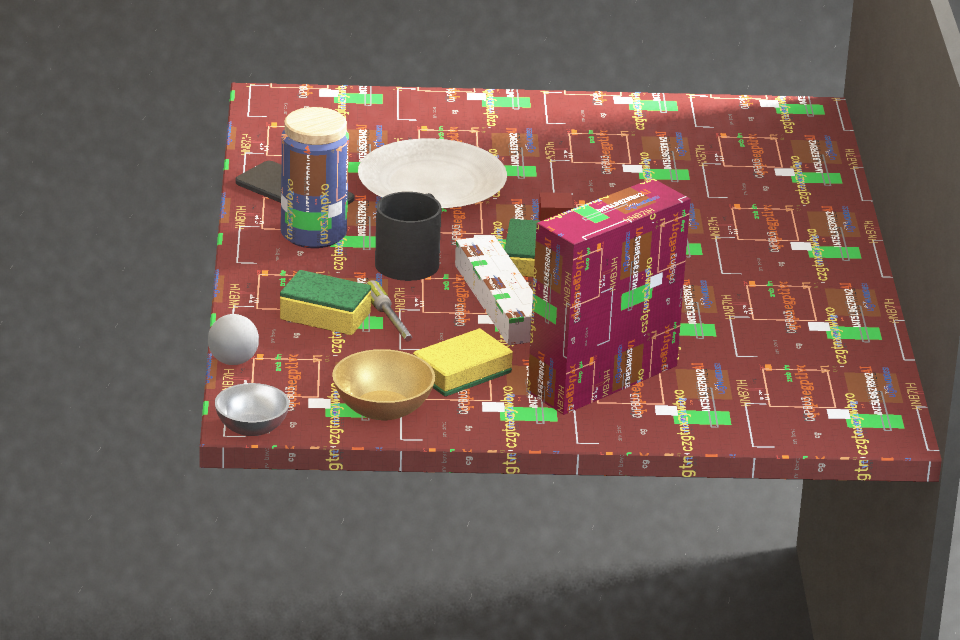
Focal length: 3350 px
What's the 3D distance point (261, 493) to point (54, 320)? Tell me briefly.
That's roughly 1.9 ft.
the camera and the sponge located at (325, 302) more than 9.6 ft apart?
Yep
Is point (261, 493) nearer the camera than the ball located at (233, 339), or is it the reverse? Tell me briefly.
The ball located at (233, 339) sits closer.
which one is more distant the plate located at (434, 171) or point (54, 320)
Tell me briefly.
Farther: point (54, 320)
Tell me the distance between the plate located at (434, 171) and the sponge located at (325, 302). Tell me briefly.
Looks like 1.3 ft.
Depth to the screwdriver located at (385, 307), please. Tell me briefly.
About 12.6 ft from the camera.
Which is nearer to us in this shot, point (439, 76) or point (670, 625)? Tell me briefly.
Point (670, 625) is in front.
